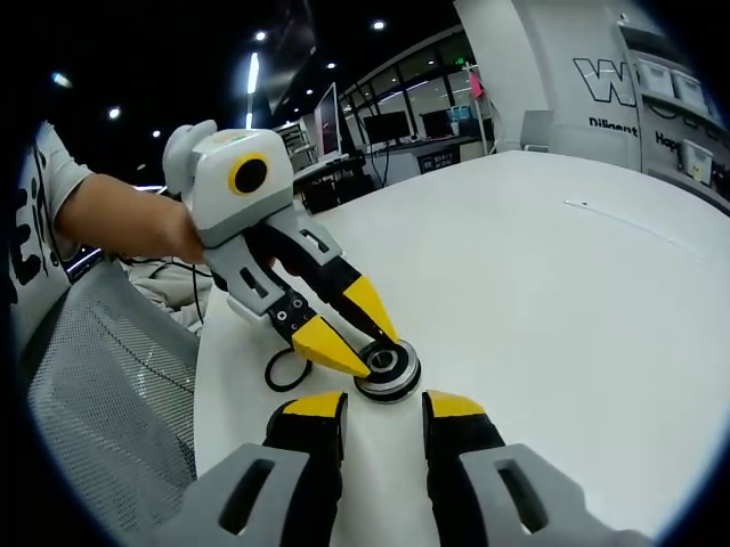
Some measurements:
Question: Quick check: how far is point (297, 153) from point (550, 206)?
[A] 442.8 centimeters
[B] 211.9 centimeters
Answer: A

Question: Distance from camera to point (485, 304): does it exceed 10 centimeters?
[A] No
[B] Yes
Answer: B

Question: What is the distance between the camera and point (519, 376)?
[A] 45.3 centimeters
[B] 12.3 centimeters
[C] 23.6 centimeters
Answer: B

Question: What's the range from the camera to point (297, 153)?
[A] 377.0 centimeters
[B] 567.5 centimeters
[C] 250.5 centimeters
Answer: A

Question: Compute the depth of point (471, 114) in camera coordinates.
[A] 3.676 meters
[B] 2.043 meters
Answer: B

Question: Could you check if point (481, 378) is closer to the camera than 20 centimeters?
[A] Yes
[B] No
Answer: A

